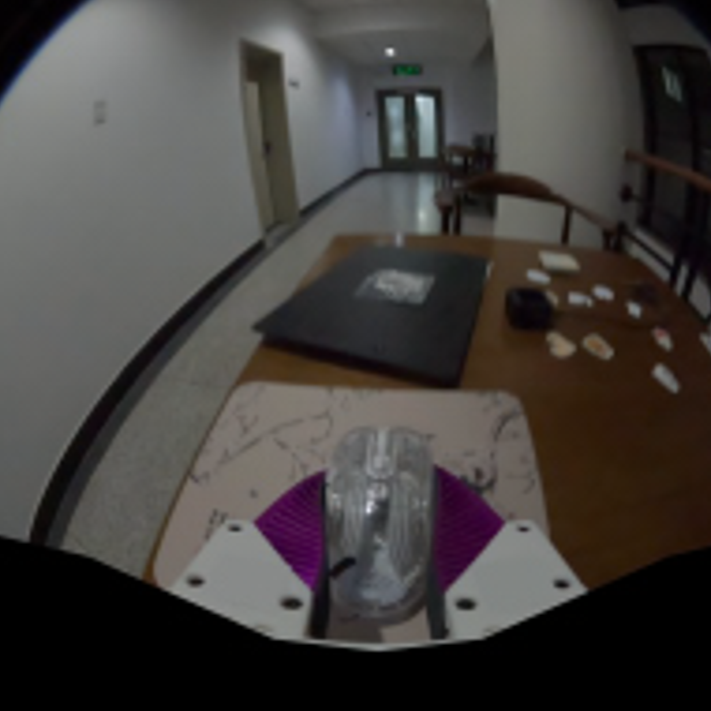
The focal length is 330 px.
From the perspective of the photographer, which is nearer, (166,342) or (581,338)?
(581,338)

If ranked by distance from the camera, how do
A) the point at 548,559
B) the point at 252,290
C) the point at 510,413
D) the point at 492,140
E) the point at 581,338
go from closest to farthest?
1. the point at 548,559
2. the point at 510,413
3. the point at 581,338
4. the point at 252,290
5. the point at 492,140

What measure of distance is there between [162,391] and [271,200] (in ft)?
8.79

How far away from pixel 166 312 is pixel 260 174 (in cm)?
194.5

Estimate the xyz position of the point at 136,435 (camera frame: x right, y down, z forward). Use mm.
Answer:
(-1070, 386, 1285)

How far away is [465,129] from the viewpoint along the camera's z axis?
5.10 m

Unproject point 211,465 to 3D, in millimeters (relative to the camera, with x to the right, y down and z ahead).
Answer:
(-118, 89, 237)

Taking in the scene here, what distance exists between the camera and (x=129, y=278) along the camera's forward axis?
143.5cm

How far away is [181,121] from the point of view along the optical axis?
143.5 cm

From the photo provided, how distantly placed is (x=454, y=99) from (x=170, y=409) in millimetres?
6889

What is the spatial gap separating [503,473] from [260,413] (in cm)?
20.6

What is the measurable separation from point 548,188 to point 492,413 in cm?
122.8

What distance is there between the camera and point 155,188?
4.787 ft

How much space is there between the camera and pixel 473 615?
0.210ft

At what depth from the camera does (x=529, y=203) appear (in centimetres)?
137.9

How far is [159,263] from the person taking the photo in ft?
5.44

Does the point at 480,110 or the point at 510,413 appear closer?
the point at 510,413

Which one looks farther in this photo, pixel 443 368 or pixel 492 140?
pixel 492 140

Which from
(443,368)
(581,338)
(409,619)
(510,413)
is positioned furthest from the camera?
(581,338)

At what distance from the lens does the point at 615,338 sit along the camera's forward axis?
1.018 ft

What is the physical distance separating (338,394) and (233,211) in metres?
2.56

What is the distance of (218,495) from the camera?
0.706ft

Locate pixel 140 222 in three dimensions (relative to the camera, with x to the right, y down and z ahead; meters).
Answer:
(-1.226, -0.736, 1.422)
